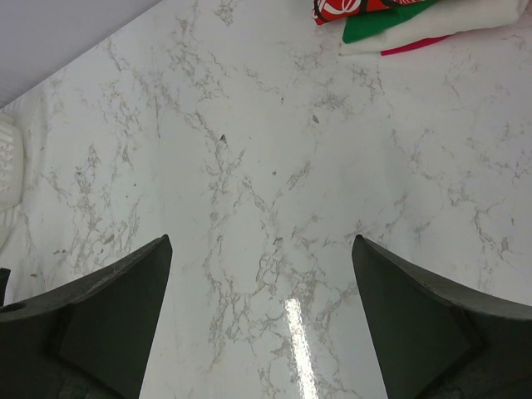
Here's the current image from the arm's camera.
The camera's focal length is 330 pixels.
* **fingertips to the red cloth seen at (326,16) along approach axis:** 322 mm
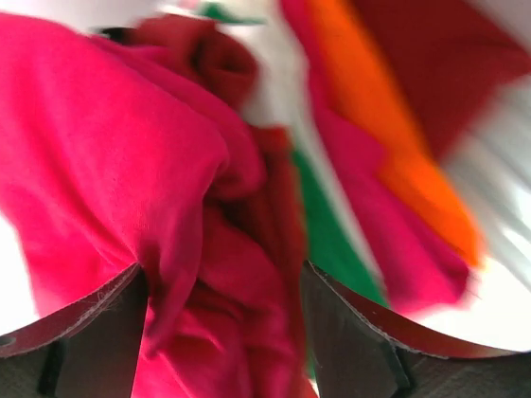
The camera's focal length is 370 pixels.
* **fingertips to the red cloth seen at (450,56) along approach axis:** 106 mm
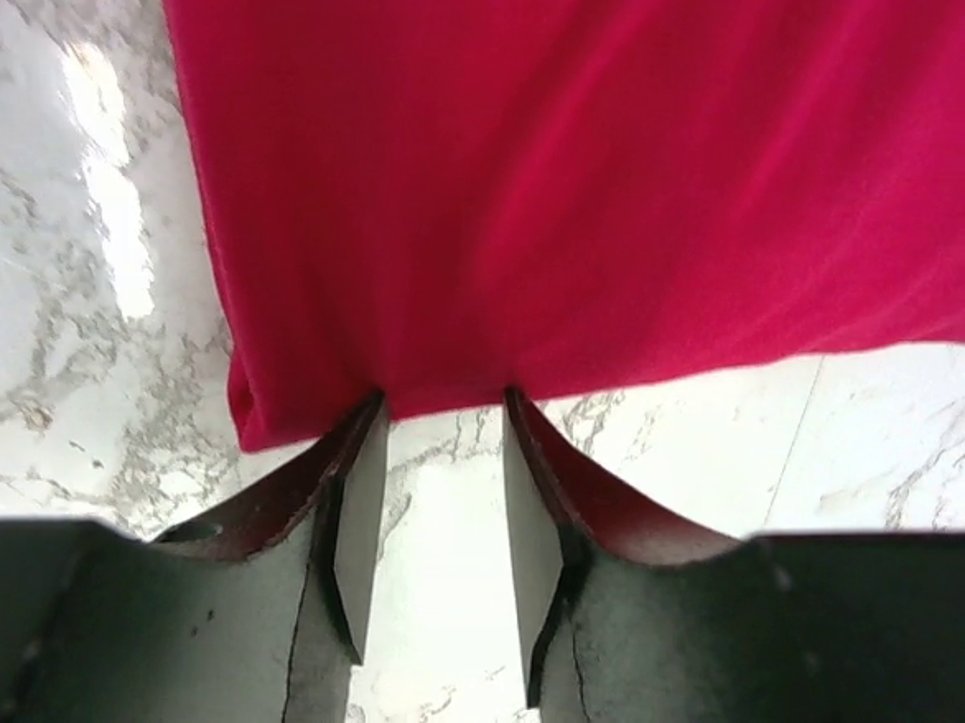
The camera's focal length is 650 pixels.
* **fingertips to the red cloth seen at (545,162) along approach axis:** 27 mm
